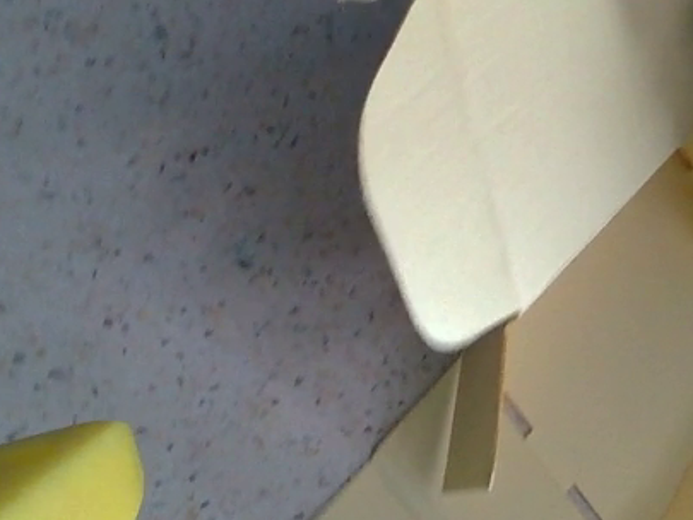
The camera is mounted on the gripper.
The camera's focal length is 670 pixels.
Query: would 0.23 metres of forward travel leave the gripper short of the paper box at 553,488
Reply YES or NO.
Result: NO
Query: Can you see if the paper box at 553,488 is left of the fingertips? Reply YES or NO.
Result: NO
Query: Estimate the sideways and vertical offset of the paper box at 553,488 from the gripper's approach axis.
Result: right by 0.041 metres, then down by 0.116 metres
